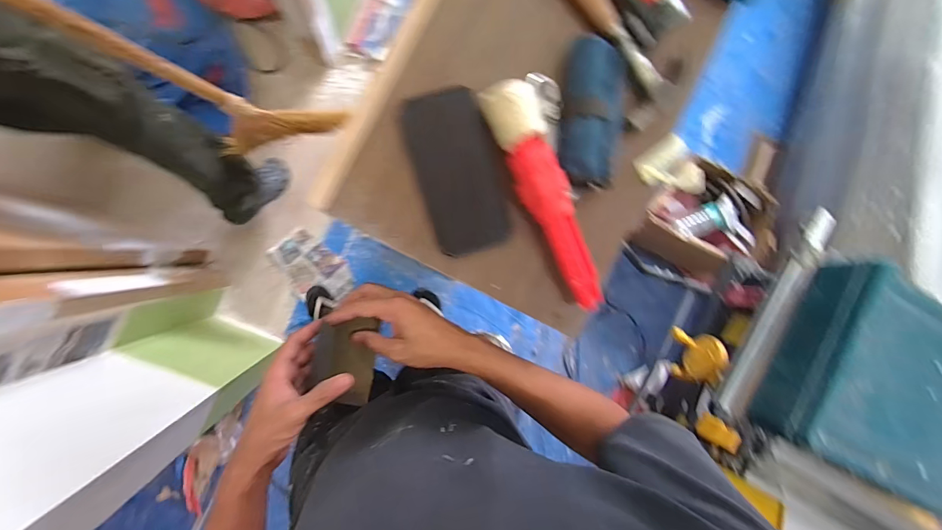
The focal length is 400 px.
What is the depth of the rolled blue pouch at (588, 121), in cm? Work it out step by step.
Edge pixels: (595, 35), (585, 187)
Real size across the line of sight: about 16.3 cm
Apparent size = sqrt((595 - 585)^2 + (187 - 35)^2) = 152 px
Distance from the camera = focal length * real size / apparent size = 400 * 16.3 / 152 = 42.9 cm
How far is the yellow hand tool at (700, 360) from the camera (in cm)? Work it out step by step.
Edge pixels: (708, 334), (709, 385)
Real size across the line of sight: about 11.9 cm
Apparent size = sqrt((709 - 708)^2 + (385 - 334)^2) = 51 px
Distance from the camera = focal length * real size / apparent size = 400 * 11.9 / 51 = 93.3 cm
